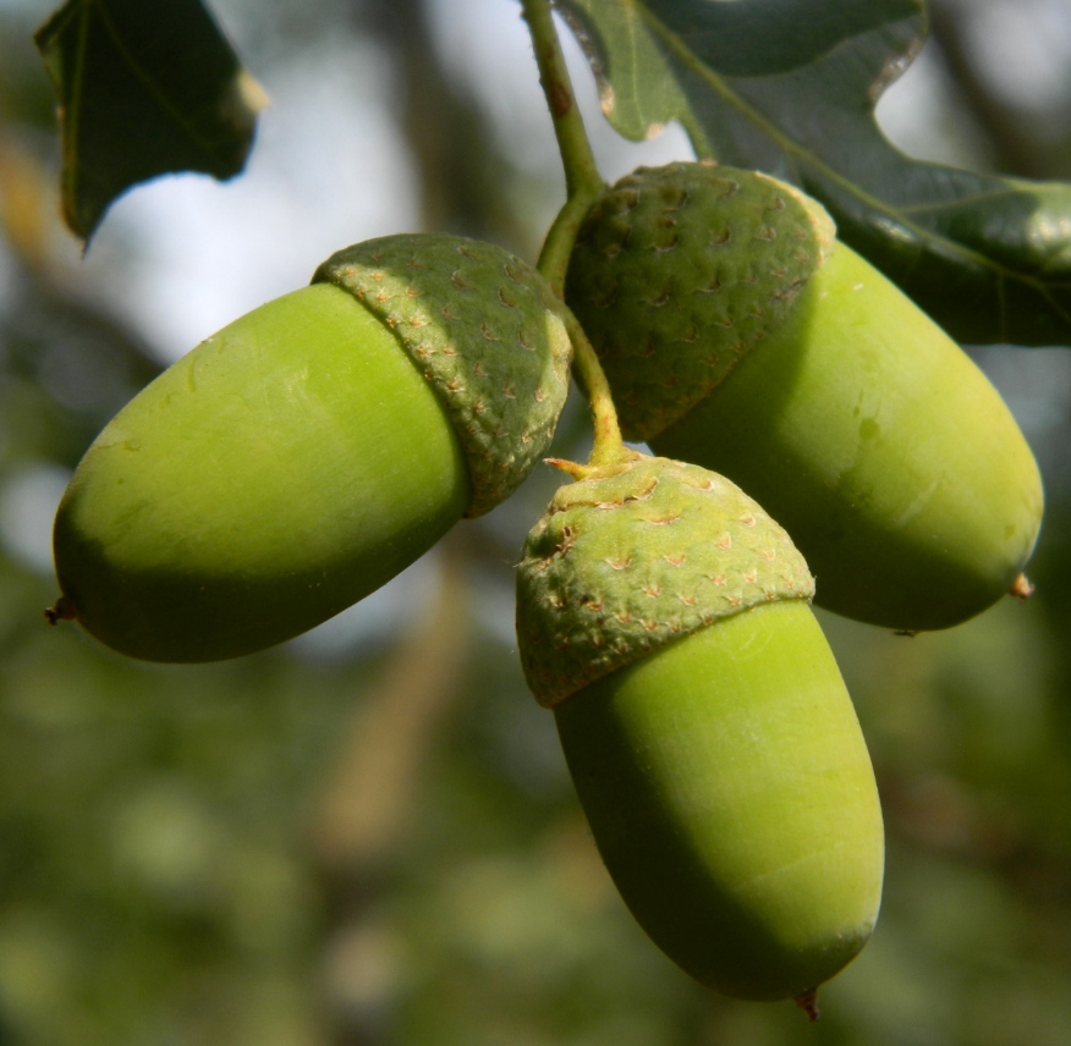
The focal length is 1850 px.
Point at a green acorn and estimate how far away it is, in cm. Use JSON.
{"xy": [703, 725], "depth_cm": 9.1}
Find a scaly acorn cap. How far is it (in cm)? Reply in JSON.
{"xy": [642, 570], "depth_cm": 9.5}
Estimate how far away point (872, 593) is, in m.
0.105
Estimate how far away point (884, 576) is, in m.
0.105
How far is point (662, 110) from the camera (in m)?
0.123
